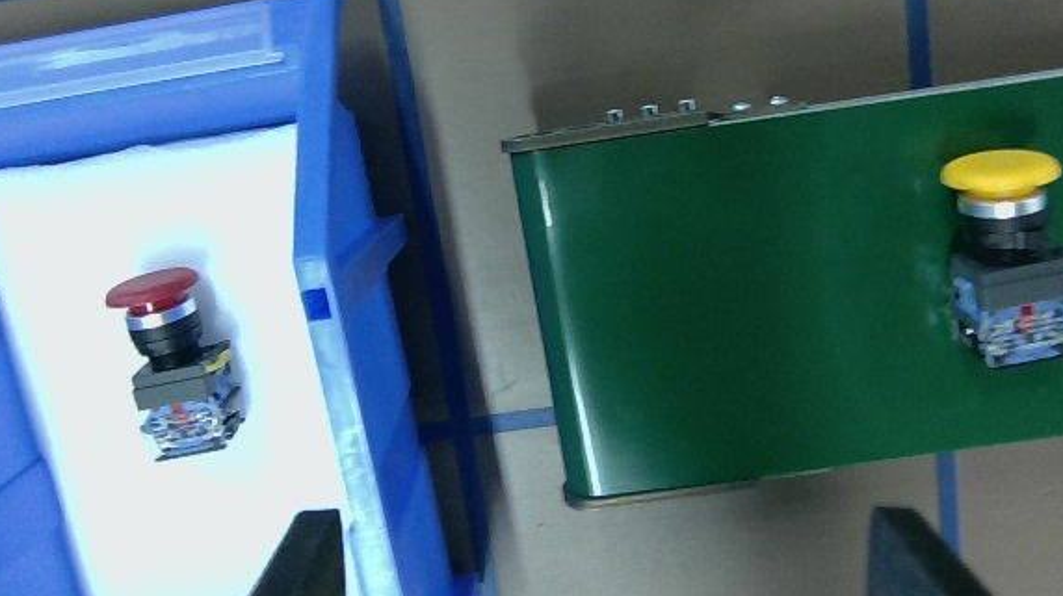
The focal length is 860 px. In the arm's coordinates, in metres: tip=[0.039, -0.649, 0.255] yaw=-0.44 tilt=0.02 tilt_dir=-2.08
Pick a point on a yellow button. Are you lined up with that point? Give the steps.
Yellow button: at (1002, 175)
Going straight down, the gripper lands at: (582, 297)
Error right in the image ≈ 0.159 m
Error up in the image ≈ 0.047 m
Image right, in the arm's axes = (cos(yaw), sin(yaw)) = (cos(-0.44), sin(-0.44)) = (0.905, -0.426)
Image up, in the arm's axes = (-sin(yaw), cos(yaw)) = (0.426, 0.905)
Move = error right × image right + error up × image up = 0.159 × (0.905, -0.426) + 0.047 × (0.426, 0.905) = (0.164, -0.025) m
Target = tip + move = (0.039, -0.649) + (0.164, -0.025) = (0.203, -0.674) m
Length of the move = √(0.164² + (-0.025)²) = 0.166 m
Lined up (within 0.02 m)? 0.166 ≥ 0.02, so no
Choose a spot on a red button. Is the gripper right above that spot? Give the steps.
Red button: at (153, 292)
Going straight down, the gripper lands at: (582, 297)
Error right in the image ≈ -0.177 m
Error up in the image ≈ 0.006 m
Image right, in the arm's axes = (cos(yaw), sin(yaw)) = (cos(-0.44), sin(-0.44)) = (0.905, -0.426)
Image up, in the arm's axes = (-sin(yaw), cos(yaw)) = (0.426, 0.905)
Move = error right × image right + error up × image up = -0.177 × (0.905, -0.426) + 0.006 × (0.426, 0.905) = (-0.158, 0.081) m
Target = tip + move = (0.039, -0.649) + (-0.158, 0.081) = (-0.119, -0.568) m
Length of the move = √((-0.158)² + 0.081²) = 0.178 m
Lined up (within 0.02 m)? 0.178 ≥ 0.02, so no
